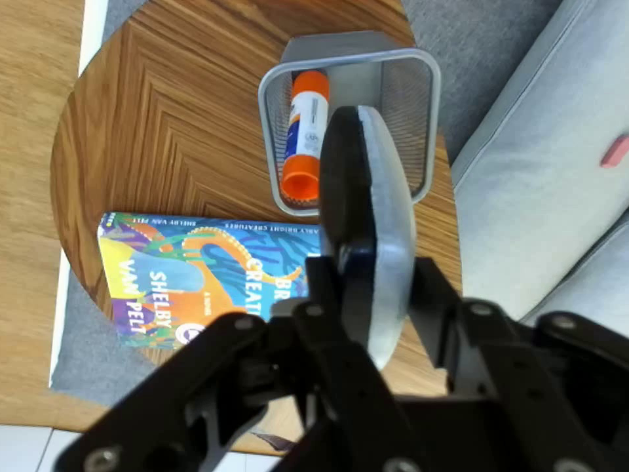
For the glue stick at pixel x=308, y=132 and pixel x=48, y=297, which is farther from the camera? Tell me briefly. pixel x=48, y=297
How much depth separates the wooden table at pixel x=154, y=132 from pixel x=538, y=58, in inches? Answer in a sentence. Pixel x=538, y=58 is 15.2 inches farther back.
At what distance from the camera does pixel x=562, y=267 appear, in inches? Tell me briefly. 36.8 inches.
Which one is more in the foreground, pixel x=434, y=29 or the blue book at pixel x=207, y=282? Tell me briefly. Should be the blue book at pixel x=207, y=282.
Need depth of pixel x=107, y=163 from the camera. Use inches. Tell me briefly. Depth: 16.0 inches.
